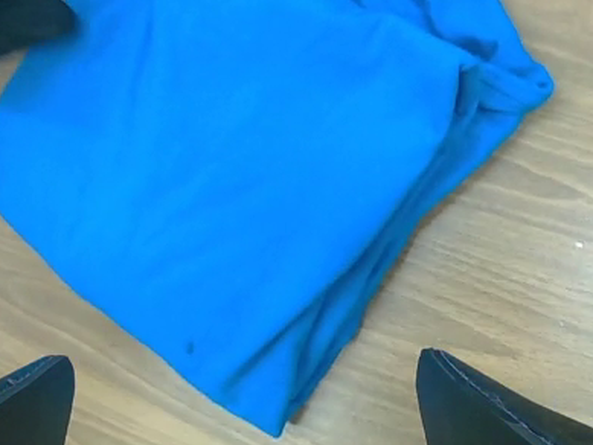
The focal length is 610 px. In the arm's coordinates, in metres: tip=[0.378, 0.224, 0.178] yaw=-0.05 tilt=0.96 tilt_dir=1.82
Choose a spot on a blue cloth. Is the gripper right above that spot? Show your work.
Blue cloth: pixel (276, 86)
Spot straight below the gripper: (376, 334)
Offset right in the picture ≈ -0.036 m
Offset up in the picture ≈ 0.113 m
Picture right, in the arm's axes = (cos(yaw), sin(yaw)) = (cos(-0.05), sin(-0.05)) = (0.999, -0.050)
Picture up, in the arm's axes = (-sin(yaw), cos(yaw)) = (0.050, 0.999)
Move = offset right × picture right + offset up × picture up = -0.036 × (0.999, -0.050) + 0.113 × (0.050, 0.999) = (-0.030, 0.115) m
New position = tip + move = (0.378, 0.224) + (-0.030, 0.115) = (0.348, 0.339) m
Length of the move = √((-0.030)² + 0.115²) = 0.119 m
Lined up (within 0.02 m)? 0.119 ≥ 0.02, so no
